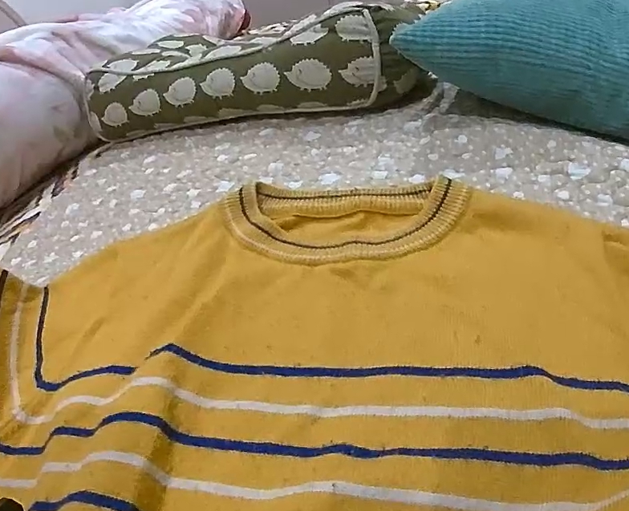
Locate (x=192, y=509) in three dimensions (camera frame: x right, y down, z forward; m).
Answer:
(-0.053, 0.099, 0.176)

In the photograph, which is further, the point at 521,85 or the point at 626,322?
the point at 521,85

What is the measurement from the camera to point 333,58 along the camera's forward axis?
0.45 meters

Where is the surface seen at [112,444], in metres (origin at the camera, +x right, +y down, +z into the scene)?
(-0.089, 0.075, 0.188)

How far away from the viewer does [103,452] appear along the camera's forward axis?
0.605 ft

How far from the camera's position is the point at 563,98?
1.203ft

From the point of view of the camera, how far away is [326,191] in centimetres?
35.0

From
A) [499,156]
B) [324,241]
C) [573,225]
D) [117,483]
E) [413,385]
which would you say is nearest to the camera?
[117,483]

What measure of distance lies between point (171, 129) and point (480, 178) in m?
0.40

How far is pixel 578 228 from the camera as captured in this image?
0.26m

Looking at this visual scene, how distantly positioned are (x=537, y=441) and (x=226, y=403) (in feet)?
0.45

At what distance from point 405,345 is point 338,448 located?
2.46 inches

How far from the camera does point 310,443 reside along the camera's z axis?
191 millimetres

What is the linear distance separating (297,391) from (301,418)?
0.02 m

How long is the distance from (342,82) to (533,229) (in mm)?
261

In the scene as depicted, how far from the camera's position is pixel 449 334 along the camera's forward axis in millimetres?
223

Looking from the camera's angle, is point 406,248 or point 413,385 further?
point 406,248

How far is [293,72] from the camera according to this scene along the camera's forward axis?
466 millimetres

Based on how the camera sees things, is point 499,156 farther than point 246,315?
Yes

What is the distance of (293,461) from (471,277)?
0.446ft

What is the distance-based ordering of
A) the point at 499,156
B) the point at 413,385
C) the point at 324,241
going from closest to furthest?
the point at 413,385
the point at 324,241
the point at 499,156

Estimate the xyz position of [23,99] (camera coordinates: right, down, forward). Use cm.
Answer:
(-36.8, -22.0, 53.0)

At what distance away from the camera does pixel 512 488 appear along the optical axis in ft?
0.50
